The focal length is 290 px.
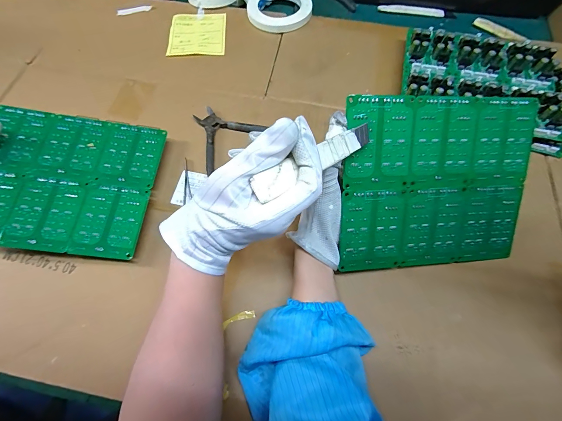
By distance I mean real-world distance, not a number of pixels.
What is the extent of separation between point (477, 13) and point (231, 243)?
637mm

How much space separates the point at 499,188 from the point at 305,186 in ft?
0.80

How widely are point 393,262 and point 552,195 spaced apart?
9.56 inches

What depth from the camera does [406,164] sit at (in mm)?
290

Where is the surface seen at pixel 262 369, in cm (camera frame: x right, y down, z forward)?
(-1.8, 15.6, 28.3)

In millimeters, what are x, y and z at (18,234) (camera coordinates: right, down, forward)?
(-287, 27, 317)

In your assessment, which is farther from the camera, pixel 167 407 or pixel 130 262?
pixel 130 262

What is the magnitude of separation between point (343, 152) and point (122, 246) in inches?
10.33

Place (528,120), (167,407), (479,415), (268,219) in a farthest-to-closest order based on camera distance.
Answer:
(528,120)
(479,415)
(167,407)
(268,219)

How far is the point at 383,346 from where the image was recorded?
0.987ft

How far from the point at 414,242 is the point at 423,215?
0.098 ft

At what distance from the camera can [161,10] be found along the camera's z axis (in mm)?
524

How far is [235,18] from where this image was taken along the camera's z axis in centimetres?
51.8

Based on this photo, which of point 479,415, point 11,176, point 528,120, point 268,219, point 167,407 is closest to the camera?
point 268,219

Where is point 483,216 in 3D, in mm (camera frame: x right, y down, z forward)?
(223, 7, 319)

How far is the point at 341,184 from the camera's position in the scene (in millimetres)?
287

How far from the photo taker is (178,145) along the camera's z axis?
41.1 centimetres

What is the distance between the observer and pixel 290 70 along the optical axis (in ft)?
1.52

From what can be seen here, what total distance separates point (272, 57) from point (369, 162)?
29.6 cm

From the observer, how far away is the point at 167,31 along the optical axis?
1.638ft

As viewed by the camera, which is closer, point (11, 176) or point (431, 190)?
point (431, 190)

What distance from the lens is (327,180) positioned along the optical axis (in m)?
0.27

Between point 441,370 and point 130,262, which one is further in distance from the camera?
point 130,262
